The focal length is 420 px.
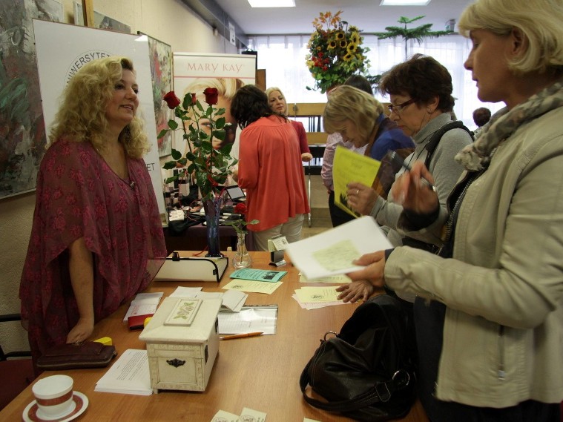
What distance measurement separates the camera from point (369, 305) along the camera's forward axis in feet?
3.63

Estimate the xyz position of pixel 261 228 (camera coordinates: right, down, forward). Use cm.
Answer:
(-14, 13, 305)

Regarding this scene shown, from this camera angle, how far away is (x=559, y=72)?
0.77 m

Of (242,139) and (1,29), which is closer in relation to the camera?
(1,29)

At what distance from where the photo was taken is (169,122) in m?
2.17

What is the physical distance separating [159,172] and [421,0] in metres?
5.30

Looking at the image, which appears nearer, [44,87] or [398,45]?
[44,87]

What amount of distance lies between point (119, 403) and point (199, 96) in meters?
3.60

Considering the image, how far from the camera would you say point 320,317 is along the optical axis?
5.08 ft

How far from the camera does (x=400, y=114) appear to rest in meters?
1.68

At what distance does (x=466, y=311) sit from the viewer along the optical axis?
0.77 m

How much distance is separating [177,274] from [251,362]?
755 millimetres

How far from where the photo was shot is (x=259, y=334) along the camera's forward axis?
1.44m

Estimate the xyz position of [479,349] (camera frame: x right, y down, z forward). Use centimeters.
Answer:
(38, 27, 80)

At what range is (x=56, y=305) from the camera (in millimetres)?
1566

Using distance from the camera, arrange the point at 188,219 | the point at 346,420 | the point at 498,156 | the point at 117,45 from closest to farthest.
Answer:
the point at 498,156 → the point at 346,420 → the point at 117,45 → the point at 188,219

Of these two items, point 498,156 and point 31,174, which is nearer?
point 498,156

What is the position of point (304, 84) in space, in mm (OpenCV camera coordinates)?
(498, -2732, 9077)

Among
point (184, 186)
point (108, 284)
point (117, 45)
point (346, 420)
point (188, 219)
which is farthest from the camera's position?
point (184, 186)

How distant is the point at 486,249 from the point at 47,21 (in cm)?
227

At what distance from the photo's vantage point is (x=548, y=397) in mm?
783

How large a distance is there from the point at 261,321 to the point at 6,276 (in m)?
1.38

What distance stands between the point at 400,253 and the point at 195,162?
146 centimetres
